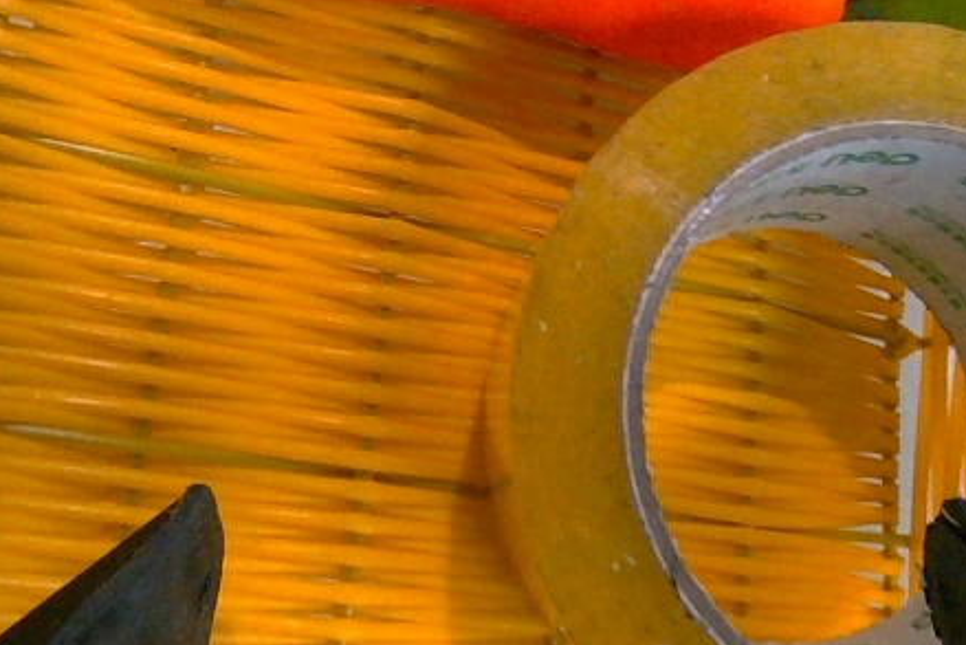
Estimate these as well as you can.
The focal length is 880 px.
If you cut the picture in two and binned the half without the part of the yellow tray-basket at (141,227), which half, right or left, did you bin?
right

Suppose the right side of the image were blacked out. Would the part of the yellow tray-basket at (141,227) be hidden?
no

